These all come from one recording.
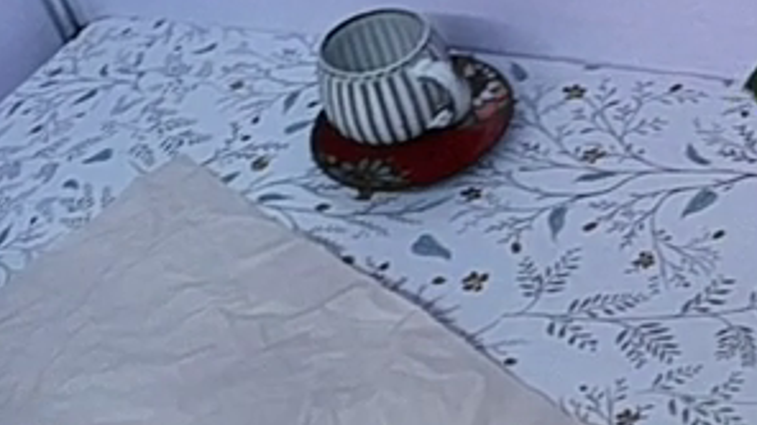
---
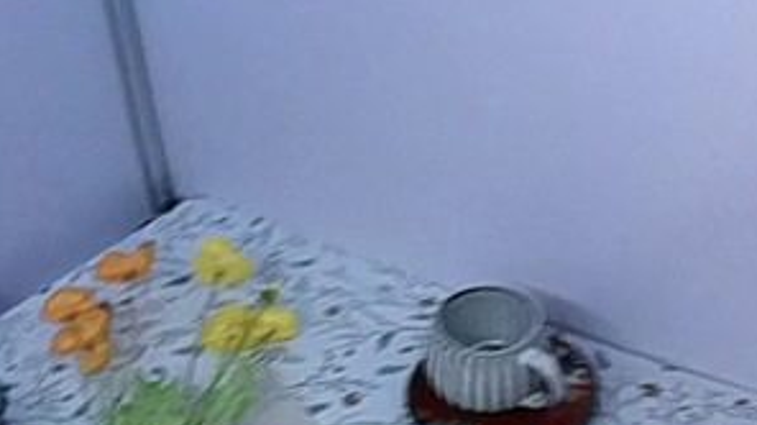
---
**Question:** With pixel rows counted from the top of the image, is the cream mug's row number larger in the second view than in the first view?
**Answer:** Yes

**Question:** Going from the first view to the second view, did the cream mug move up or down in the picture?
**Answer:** Down

